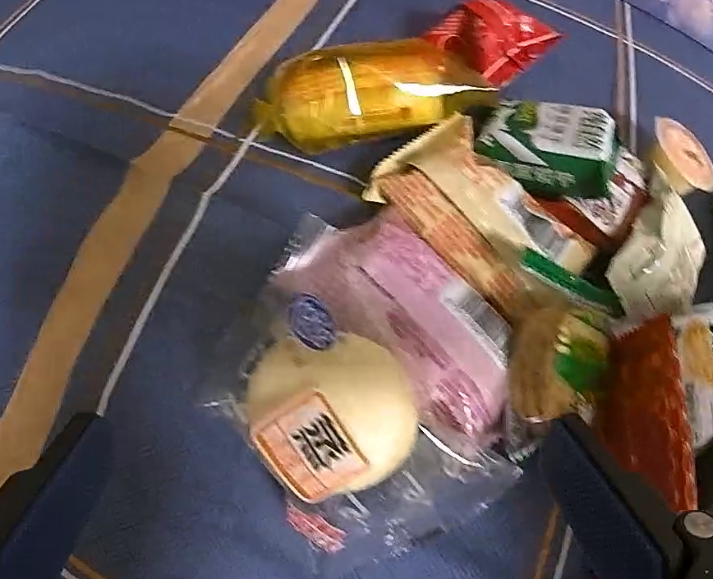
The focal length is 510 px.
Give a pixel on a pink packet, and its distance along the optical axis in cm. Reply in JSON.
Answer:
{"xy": [421, 317], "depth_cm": 17.4}

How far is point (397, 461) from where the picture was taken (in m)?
0.151

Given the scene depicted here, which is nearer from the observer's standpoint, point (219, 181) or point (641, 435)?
point (641, 435)

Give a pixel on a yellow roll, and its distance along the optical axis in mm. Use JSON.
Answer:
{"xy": [368, 99], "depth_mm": 208}

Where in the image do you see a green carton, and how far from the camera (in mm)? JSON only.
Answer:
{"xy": [557, 144], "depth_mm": 204}

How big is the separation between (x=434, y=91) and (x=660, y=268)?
0.131m

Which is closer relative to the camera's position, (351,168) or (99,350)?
(99,350)

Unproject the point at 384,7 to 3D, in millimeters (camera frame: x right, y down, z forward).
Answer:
(20, -184, 295)

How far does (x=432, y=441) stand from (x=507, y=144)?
0.443ft

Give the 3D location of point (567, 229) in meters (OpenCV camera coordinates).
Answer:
(0.092, -0.025, 0.206)

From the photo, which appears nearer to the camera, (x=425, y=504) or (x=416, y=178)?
(x=425, y=504)

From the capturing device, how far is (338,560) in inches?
6.71

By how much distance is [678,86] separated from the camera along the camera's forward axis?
30.2 cm

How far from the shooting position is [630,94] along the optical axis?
11.37 inches

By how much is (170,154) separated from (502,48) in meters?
0.178

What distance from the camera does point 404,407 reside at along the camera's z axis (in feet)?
0.499

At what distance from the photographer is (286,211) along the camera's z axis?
226 millimetres

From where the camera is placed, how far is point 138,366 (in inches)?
7.53

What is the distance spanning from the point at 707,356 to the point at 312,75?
0.705 ft

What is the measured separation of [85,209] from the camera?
217mm

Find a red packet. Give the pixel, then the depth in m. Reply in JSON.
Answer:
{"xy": [651, 415], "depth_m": 0.158}
